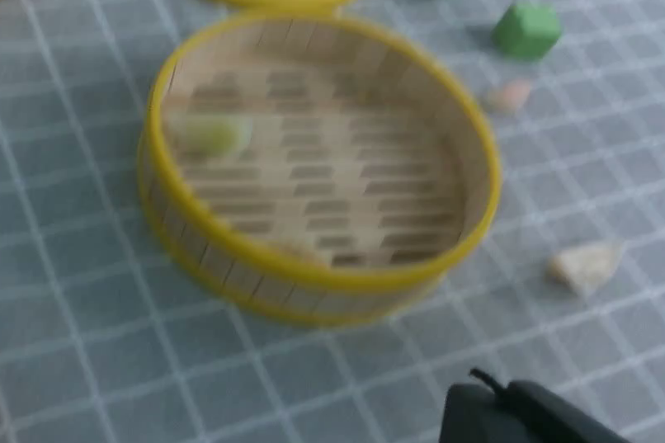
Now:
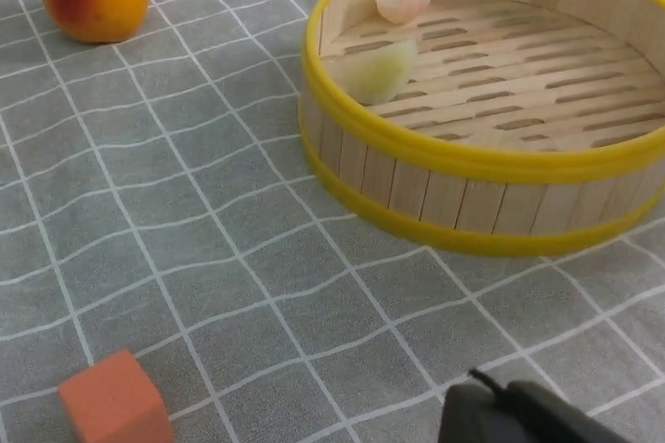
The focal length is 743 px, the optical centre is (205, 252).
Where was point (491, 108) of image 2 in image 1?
[310, 183]
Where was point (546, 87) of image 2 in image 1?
[362, 169]
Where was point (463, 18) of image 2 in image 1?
[312, 76]
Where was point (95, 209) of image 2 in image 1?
out of view
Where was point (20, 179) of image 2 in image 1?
out of view
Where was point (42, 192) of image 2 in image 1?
out of view
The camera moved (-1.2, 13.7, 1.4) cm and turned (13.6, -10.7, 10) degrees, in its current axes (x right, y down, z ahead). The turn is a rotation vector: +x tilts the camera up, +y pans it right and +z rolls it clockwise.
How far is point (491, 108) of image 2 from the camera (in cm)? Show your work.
Match in image 1: (310, 183)
Lens distortion: small
With the camera's turn undone = (310, 183) rotated by (-13.6, 10.7, -10) degrees = (459, 330)
Parallax in y = 330 - 108 = 222 px
Pixels from centre = 330 - 252 = 78 px
Depth = (focal length * move down - pixels from centre * move ahead) / parallax = (743 * 13.7 - 78 * 1.4) / 222 = (10179.1 - 109.2) / 222 = 10069.9 / 222 = 45.4 cm
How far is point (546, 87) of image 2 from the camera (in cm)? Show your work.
Match in image 1: (362, 169)
Lens distortion: small
With the camera's turn undone = (362, 169) rotated by (-13.6, 10.7, -10) degrees = (512, 306)
Parallax in y = 306 - 87 = 219 px
Pixels from centre = 306 - 252 = 54 px
Depth = (focal length * move down - pixels from centre * move ahead) / parallax = (743 * 13.7 - 54 * 1.4) / 219 = (10179.1 - 75.6) / 219 = 10103.5 / 219 = 46.1 cm
